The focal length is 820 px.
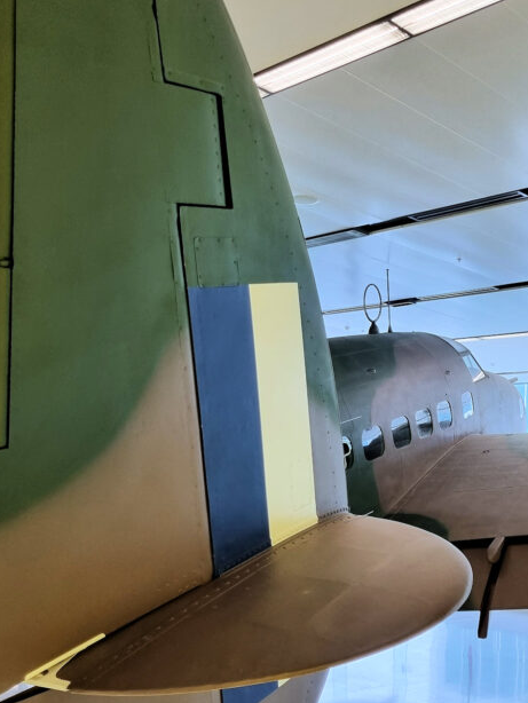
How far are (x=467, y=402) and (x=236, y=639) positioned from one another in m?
6.60

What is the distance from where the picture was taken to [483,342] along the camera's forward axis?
2005cm

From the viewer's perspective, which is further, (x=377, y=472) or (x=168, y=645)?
(x=377, y=472)

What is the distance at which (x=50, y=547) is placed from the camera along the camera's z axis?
1.42m

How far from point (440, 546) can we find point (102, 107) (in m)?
1.07

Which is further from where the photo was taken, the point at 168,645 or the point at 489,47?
the point at 489,47

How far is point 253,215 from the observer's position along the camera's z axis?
1.92 meters

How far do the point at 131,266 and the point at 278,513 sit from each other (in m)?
0.63

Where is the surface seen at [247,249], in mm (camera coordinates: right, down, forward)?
(-35, -227, 1883)

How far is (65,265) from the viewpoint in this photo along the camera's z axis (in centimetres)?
149

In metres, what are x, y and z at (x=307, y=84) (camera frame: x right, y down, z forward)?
(0.36, -2.16, 6.95)

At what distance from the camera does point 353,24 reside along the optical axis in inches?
231

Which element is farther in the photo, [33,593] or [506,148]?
[506,148]

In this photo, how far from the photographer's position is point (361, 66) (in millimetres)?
6604

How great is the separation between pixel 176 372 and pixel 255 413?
0.81 feet

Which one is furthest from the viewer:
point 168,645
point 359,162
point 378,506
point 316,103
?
point 359,162

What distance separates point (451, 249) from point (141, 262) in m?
10.6

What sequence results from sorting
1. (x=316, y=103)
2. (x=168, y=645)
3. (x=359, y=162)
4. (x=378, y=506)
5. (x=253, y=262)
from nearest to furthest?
(x=168, y=645), (x=253, y=262), (x=378, y=506), (x=316, y=103), (x=359, y=162)

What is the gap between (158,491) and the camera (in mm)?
1585

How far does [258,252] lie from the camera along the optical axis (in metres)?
1.92

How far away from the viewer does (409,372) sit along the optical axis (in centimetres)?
661

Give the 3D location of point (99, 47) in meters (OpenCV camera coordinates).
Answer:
(-0.31, -0.56, 1.61)

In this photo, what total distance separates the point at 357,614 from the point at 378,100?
6480 millimetres
